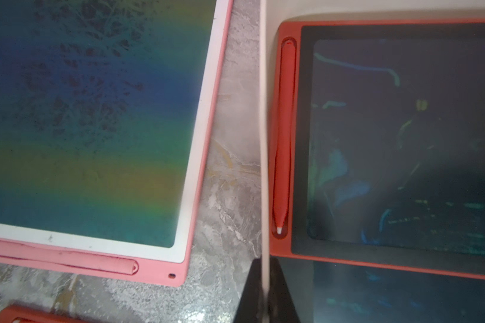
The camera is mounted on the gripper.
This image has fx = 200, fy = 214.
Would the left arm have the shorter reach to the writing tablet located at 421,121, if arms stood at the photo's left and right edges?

no

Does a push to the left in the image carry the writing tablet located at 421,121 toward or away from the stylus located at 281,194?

toward

